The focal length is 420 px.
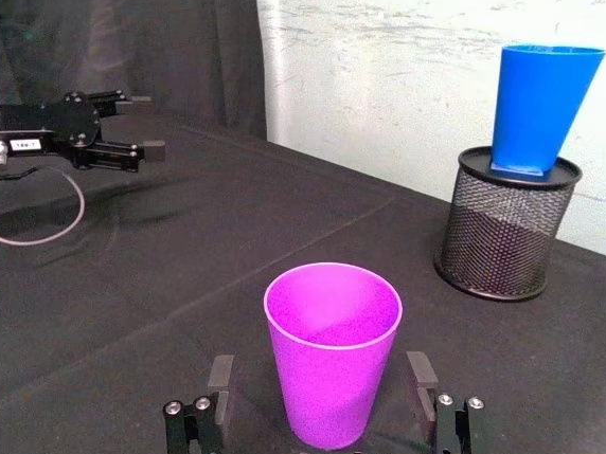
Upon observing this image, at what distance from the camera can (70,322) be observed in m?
0.296

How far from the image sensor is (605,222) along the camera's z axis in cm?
61.0

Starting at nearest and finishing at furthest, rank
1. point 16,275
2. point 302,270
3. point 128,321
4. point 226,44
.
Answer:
1. point 302,270
2. point 128,321
3. point 16,275
4. point 226,44

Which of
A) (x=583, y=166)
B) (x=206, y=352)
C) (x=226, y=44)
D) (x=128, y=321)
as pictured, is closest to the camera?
(x=206, y=352)

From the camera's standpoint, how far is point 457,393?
0.812ft

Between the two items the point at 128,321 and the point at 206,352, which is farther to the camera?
the point at 128,321

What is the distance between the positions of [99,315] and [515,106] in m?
0.335

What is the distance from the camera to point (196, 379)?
252mm

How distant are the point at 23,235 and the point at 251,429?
0.327 metres

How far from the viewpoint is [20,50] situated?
674 millimetres

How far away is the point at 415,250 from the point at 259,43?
2.423 feet

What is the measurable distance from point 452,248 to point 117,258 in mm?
292

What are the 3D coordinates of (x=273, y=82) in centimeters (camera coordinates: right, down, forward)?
(-7.4, -36.6, 105.3)

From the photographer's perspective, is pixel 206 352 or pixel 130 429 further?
pixel 206 352

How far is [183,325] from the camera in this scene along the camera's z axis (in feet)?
0.969

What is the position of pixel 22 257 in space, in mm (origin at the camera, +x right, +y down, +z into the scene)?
(-257, 28, 371)

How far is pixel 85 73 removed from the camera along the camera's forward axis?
756mm

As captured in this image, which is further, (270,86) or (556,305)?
(270,86)

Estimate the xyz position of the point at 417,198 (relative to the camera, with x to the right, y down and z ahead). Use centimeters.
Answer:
(13.4, -3.3, 49.2)

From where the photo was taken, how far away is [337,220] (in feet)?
1.460

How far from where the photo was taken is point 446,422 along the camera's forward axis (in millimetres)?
134

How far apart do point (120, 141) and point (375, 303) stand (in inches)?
24.17

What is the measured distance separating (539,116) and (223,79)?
744mm
